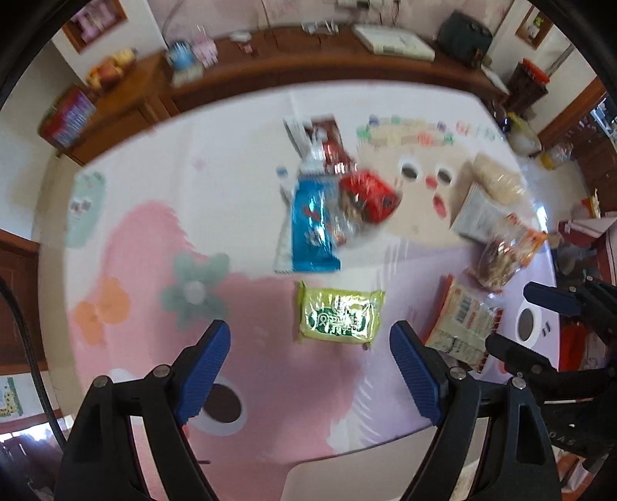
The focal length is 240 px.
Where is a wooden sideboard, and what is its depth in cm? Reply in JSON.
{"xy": [324, 61], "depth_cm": 64.3}
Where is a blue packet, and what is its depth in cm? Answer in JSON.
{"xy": [311, 242], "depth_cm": 17.9}
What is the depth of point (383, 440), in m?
0.17
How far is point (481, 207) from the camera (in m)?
0.17
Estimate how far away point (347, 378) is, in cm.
17.9
